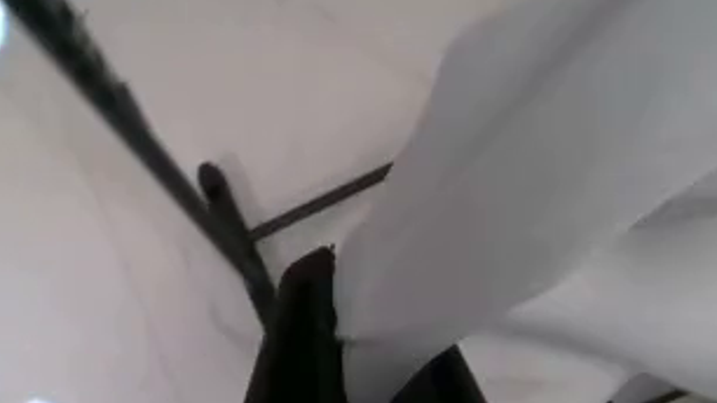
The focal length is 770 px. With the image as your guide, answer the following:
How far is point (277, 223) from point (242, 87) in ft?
0.763

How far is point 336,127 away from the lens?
1.138 metres

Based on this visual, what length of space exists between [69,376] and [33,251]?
204mm

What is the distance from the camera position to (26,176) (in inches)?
45.07

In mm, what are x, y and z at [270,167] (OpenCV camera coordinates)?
(-131, -48, 1123)

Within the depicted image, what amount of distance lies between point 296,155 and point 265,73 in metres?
0.147

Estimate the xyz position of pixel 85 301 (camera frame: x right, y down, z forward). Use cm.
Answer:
(-39.5, 14.3, 106.1)

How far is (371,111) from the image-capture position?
45.03 inches

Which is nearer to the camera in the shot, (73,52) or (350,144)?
(73,52)

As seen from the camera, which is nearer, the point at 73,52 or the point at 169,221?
the point at 73,52

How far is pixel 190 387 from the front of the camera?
3.289 ft

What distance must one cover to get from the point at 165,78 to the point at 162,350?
431mm

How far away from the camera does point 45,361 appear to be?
3.374 feet

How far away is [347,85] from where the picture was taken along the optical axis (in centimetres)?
116.3

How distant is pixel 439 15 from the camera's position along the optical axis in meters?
1.195

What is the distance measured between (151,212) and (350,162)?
0.300m

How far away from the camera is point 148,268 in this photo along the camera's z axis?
42.28 inches

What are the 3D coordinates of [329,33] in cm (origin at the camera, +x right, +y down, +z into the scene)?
(-4.9, -25.1, 119.8)

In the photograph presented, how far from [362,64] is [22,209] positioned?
1.835 ft

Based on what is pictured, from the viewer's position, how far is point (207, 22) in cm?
122.3
